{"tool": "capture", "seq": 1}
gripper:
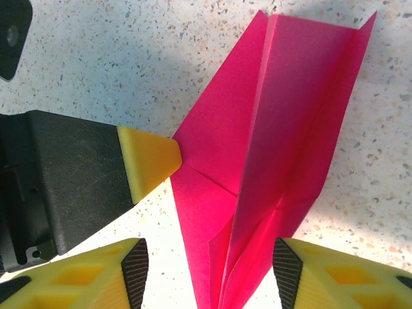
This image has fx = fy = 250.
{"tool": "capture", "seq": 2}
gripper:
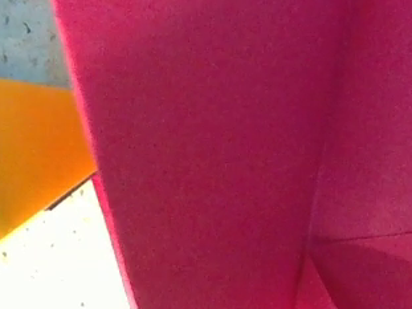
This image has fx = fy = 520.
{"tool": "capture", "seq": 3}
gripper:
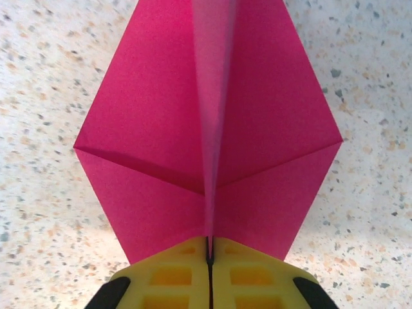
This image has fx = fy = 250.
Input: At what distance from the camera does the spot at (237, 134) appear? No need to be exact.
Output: 88 millimetres
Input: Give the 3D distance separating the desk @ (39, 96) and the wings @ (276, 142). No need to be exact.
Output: 109 millimetres
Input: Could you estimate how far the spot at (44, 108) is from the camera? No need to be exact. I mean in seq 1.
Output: 234 millimetres
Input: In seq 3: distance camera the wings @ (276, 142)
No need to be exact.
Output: 87 millimetres
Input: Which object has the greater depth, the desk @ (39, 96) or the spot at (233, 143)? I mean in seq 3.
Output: The desk @ (39, 96)
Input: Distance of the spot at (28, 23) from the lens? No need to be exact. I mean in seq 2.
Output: 143 millimetres
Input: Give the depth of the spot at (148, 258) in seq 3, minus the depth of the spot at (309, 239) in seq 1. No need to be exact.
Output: -65 millimetres
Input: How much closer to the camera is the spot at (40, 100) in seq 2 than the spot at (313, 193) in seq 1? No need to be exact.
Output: 24 millimetres
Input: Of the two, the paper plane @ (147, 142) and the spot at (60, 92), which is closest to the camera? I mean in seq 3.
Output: The paper plane @ (147, 142)
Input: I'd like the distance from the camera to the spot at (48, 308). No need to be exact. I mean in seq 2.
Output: 152 millimetres
